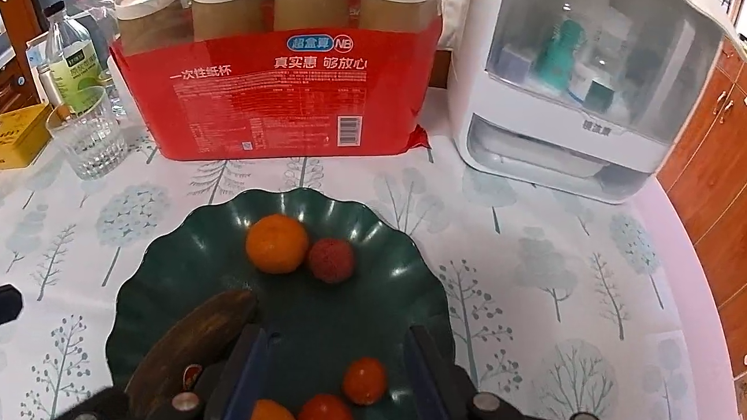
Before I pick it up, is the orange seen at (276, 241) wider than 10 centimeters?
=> No.
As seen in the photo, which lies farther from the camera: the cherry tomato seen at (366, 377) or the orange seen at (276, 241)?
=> The orange.
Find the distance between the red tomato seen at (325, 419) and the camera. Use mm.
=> 185 millimeters.
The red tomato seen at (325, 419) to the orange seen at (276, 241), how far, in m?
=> 0.125 meters.
